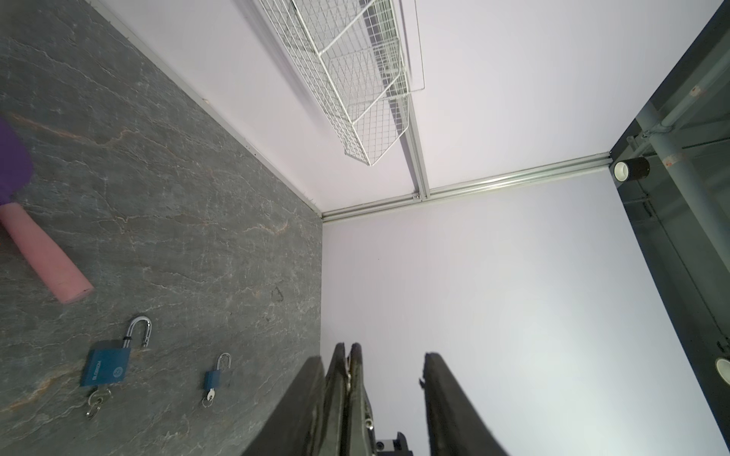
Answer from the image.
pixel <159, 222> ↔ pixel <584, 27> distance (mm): 759
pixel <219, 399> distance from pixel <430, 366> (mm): 506
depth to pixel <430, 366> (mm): 85
